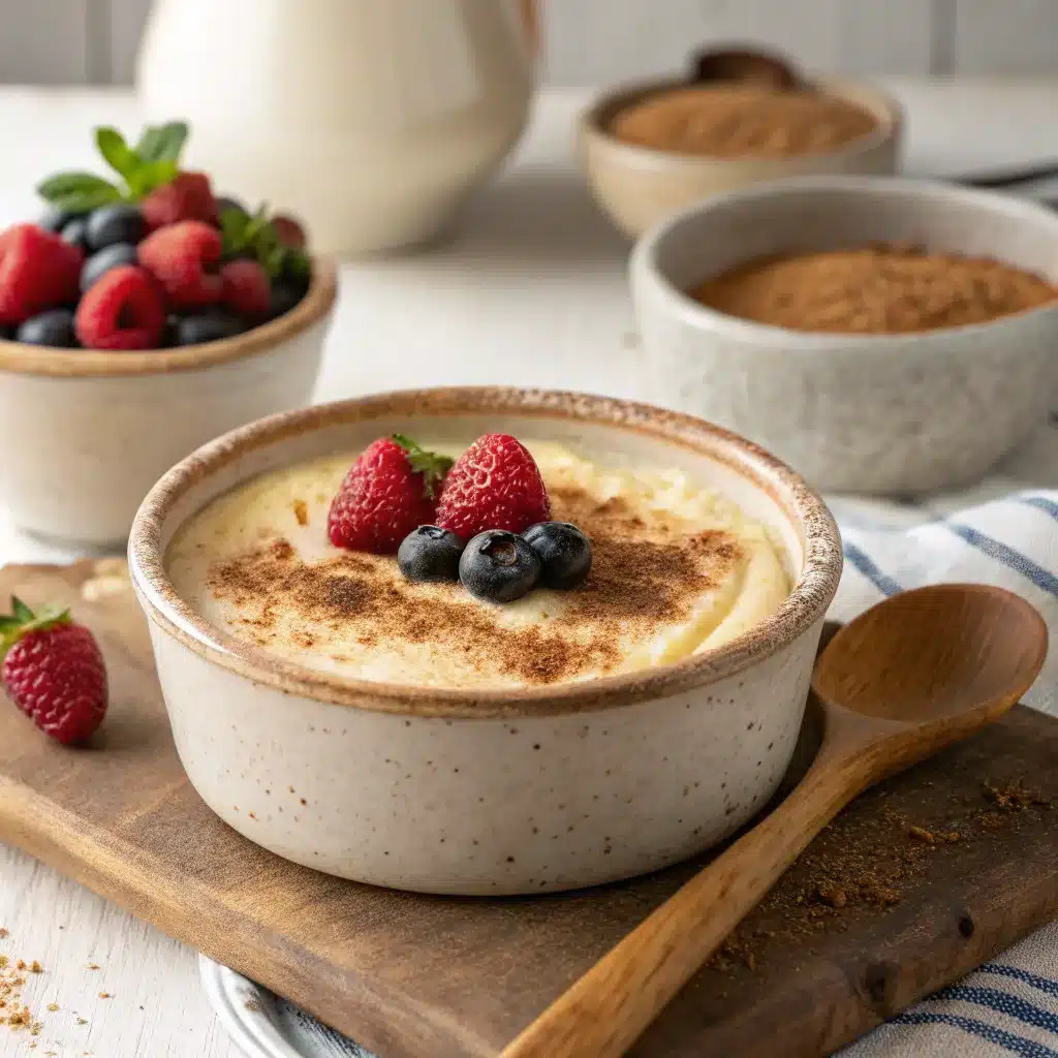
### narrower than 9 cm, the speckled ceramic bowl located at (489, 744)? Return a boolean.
False

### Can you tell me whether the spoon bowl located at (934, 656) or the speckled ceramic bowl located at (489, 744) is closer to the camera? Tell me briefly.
the speckled ceramic bowl

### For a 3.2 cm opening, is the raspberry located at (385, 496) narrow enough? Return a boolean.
True

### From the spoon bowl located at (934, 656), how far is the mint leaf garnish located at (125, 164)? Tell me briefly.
About 24.9 cm, straight-line.

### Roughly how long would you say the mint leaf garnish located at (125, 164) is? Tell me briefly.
About 3.9 cm.

